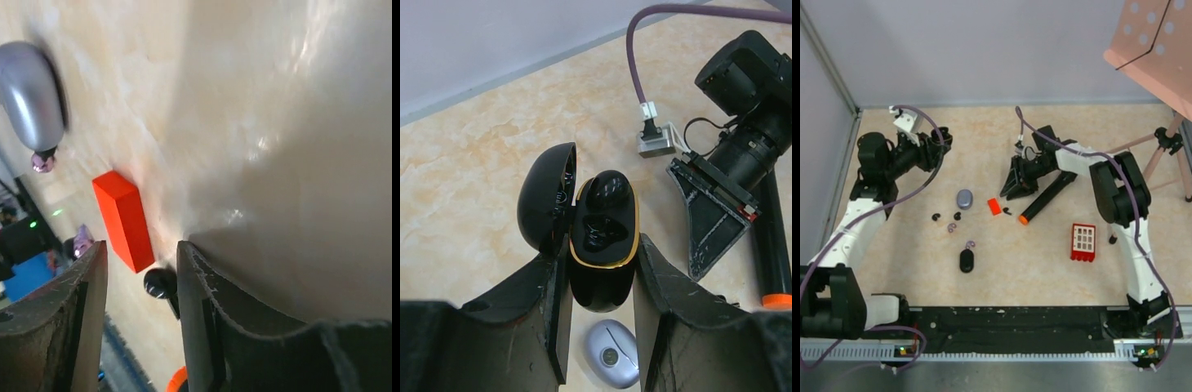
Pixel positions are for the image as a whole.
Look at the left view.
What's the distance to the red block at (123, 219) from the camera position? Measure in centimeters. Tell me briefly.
The red block at (123, 219) is at a depth of 16.7 cm.

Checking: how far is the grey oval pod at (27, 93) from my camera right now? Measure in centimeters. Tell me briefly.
From the lens, the grey oval pod at (27, 93) is about 17.1 cm away.

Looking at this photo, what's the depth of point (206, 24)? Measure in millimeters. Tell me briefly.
From the lens, point (206, 24) is about 85 mm away.

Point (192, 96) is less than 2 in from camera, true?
No.

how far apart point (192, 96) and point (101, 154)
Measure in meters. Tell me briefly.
Measured point to point, point (192, 96) and point (101, 154) are 0.096 m apart.

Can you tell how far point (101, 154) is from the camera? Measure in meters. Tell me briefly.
Looking through the camera, point (101, 154) is about 0.184 m away.

